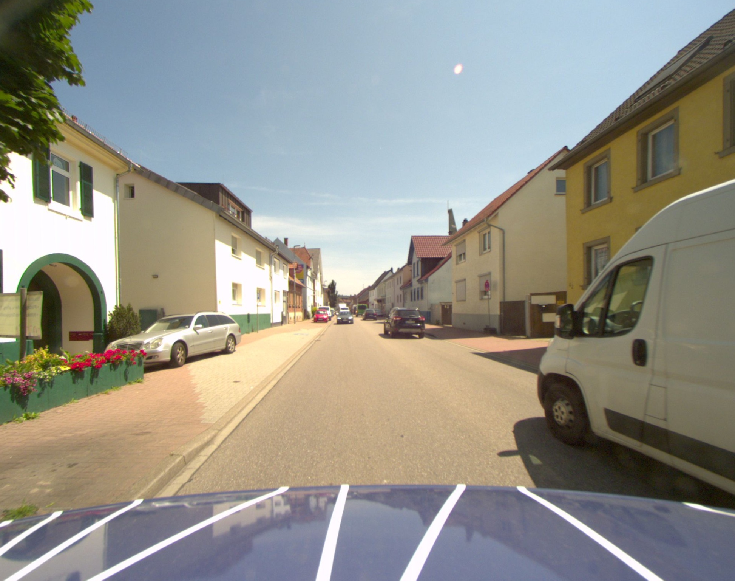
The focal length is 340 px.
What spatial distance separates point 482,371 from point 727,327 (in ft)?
24.1

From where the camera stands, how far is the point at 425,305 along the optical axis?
3615 centimetres

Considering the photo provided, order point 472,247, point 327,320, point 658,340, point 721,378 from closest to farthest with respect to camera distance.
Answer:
point 721,378, point 658,340, point 472,247, point 327,320

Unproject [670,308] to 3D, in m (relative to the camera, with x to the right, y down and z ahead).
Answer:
(2.32, 0.15, 2.81)

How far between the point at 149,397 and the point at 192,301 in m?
11.8

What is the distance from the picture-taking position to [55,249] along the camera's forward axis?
10456mm

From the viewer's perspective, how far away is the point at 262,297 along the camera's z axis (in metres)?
25.5

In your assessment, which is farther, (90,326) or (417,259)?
(417,259)

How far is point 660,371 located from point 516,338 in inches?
626

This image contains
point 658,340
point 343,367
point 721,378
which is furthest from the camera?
point 343,367

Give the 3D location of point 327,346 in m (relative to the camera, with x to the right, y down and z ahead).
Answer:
(-1.92, 2.62, 15.82)

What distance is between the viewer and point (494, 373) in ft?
29.9

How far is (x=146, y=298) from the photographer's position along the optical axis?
1686 cm

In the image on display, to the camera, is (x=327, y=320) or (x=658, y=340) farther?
(x=327, y=320)

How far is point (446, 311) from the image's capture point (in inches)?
1164

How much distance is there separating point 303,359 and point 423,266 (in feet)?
92.6

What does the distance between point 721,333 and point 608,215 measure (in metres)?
10.9

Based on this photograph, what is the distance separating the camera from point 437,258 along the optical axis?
125 feet

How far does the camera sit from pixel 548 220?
64.3 ft

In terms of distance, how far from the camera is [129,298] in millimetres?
16904

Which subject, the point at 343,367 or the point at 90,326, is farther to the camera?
the point at 90,326

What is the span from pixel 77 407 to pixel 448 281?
32.4m

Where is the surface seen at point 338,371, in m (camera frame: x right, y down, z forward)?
(-0.82, 2.17, 9.07)
